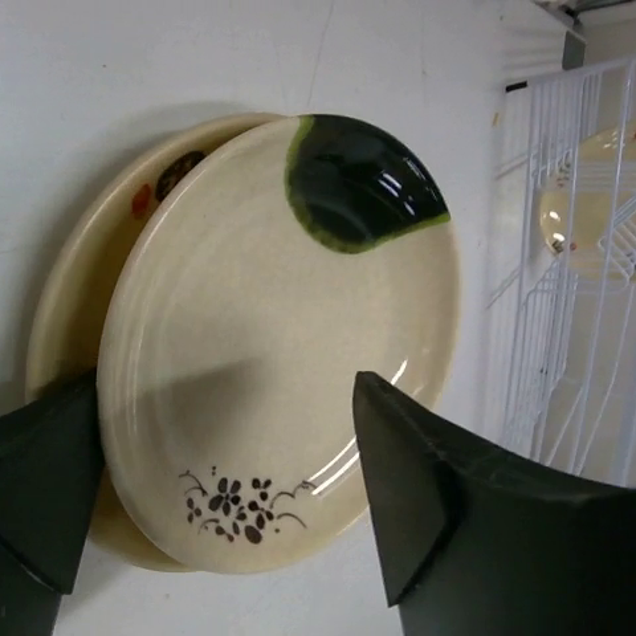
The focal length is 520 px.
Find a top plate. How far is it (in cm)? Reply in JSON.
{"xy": [273, 331], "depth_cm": 17.7}
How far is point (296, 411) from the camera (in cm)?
18.9
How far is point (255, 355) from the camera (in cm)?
17.3
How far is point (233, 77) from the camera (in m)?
0.17
